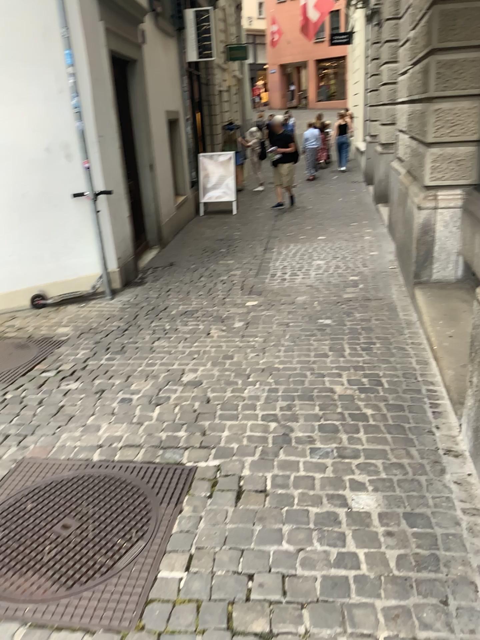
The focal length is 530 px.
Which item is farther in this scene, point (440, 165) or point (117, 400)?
point (440, 165)

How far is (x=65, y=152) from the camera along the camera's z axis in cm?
459

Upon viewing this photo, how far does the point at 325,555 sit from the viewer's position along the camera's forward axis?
173cm

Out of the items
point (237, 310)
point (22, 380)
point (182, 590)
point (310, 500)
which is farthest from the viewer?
point (237, 310)

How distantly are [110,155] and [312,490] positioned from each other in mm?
3838

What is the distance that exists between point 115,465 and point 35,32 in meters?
3.63

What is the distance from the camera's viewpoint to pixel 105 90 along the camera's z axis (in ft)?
15.8

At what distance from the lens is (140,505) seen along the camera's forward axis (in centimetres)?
204

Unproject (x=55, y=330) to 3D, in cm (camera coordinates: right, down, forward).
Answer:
(-142, 13, 411)

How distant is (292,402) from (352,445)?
19.9 inches

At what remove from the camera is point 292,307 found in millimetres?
4410

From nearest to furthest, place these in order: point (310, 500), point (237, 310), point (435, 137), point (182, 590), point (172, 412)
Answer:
point (182, 590)
point (310, 500)
point (172, 412)
point (435, 137)
point (237, 310)

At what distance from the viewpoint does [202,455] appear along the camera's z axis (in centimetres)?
234

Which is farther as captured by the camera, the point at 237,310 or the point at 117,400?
the point at 237,310

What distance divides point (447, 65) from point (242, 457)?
3.16 metres

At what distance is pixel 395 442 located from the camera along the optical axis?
237 centimetres

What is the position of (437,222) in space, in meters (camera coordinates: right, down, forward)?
(1.52, -0.69, 4.08)

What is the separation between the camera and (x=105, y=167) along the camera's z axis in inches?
189

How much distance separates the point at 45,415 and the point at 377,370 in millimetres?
1876

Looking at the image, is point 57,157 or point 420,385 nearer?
point 420,385

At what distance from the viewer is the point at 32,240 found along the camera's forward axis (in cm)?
461

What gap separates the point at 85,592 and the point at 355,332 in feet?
8.52

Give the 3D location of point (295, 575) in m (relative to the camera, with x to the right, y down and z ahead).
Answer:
(0.17, 0.82, 1.66)
